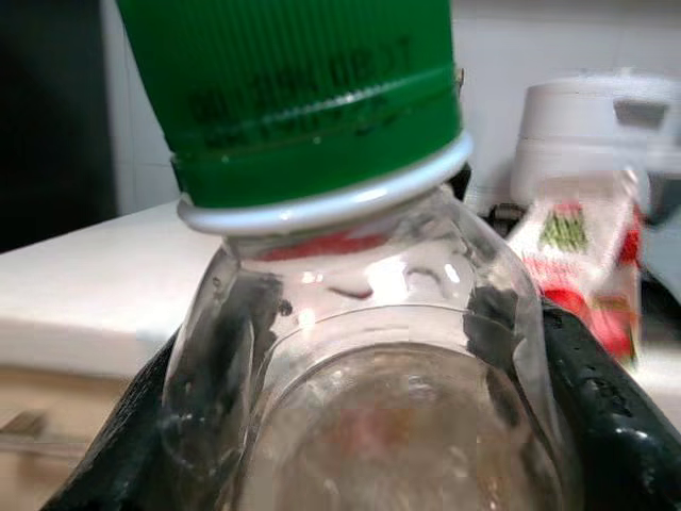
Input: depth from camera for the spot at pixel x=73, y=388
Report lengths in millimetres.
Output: 309 millimetres
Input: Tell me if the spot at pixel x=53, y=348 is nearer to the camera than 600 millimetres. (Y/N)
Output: Y
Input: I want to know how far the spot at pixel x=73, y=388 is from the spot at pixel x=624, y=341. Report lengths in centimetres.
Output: 37.1 centimetres
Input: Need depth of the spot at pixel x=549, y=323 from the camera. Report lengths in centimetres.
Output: 7.3 centimetres
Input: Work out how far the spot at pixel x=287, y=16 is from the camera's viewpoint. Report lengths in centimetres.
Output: 10.1 centimetres
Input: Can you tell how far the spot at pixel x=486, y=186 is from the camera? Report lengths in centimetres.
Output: 80.0 centimetres
